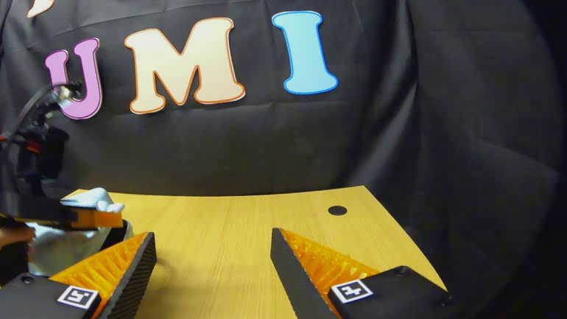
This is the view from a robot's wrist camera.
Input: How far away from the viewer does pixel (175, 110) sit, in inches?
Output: 25.7 in.
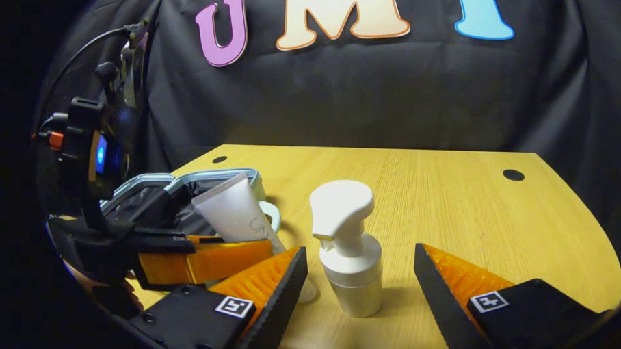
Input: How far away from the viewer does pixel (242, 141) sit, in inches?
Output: 30.8 in.
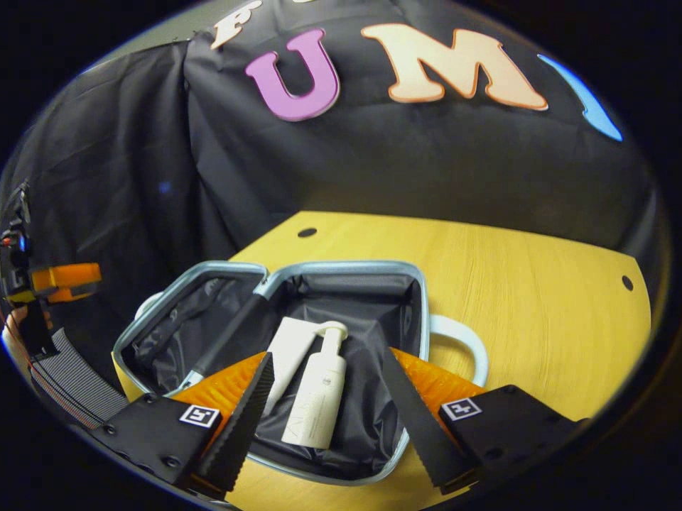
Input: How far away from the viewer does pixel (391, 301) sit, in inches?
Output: 12.4 in.
